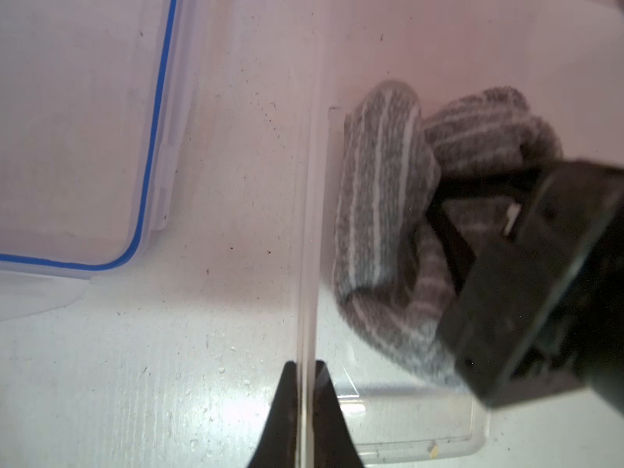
Prompt: Now determine: the surface at 314,438 or the blue-rimmed lid near 46,121, which is farther from the camera? Reply in plain English.
Response: Out of the surface at 314,438 and the blue-rimmed lid near 46,121, the one further from the camera is the blue-rimmed lid near 46,121.

Prompt: Camera-to-surface at 151,220 range? In inches, please. Reply in plain English.
Response: The camera is separated from the surface at 151,220 by 5.5 in.

Prompt: Is the gap between the camera and the surface at 21,442 smaller than 3 in?
Response: no

